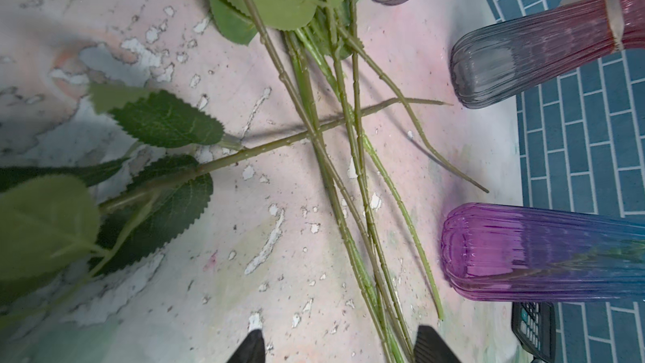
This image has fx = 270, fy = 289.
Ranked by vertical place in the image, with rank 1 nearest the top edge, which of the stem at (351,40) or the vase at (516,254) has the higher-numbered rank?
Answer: the vase
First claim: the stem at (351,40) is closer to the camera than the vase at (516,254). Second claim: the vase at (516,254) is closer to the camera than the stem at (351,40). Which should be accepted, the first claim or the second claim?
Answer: the first claim
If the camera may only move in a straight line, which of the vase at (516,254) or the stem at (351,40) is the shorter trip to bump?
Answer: the stem
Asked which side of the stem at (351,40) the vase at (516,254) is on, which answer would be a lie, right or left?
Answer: left
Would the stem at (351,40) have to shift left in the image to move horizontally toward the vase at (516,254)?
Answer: no
